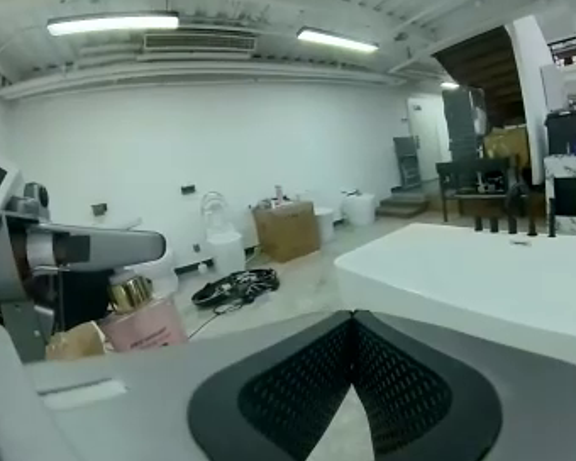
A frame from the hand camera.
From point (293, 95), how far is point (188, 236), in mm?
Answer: 2530 mm
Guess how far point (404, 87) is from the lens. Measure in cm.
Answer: 449.8 cm
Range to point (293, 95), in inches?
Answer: 144.1 in
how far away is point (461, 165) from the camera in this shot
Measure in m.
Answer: 2.578 m
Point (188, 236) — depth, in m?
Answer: 3.383 m
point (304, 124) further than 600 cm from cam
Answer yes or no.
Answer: no
